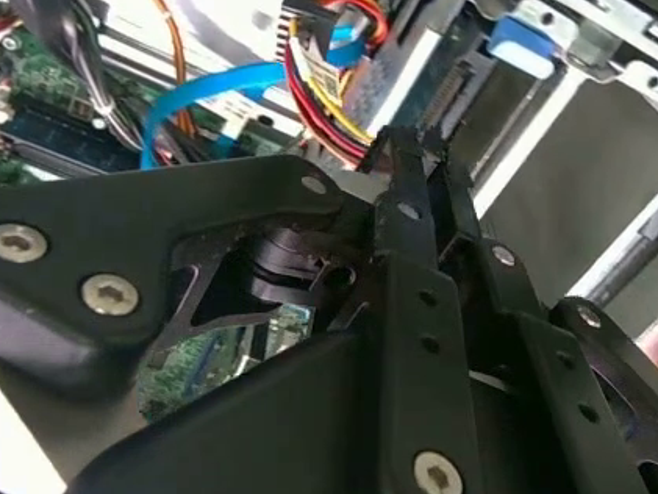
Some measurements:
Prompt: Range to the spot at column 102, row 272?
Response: 7.4cm.

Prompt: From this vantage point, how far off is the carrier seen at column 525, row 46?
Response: 14.8cm.

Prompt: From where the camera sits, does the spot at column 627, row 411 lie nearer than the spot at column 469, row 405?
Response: No.

